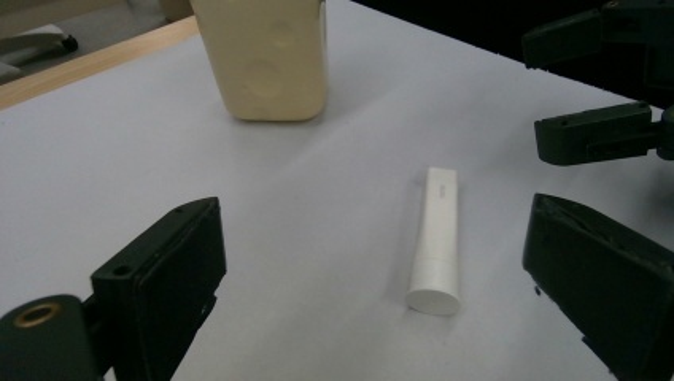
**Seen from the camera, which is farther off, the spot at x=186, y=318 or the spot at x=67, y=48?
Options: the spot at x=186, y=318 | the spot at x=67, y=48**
the spot at x=67, y=48

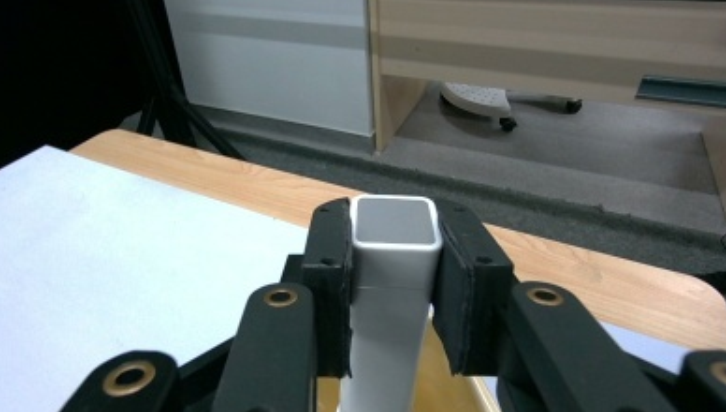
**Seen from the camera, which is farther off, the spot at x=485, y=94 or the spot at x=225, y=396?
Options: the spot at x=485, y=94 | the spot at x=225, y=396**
the spot at x=485, y=94

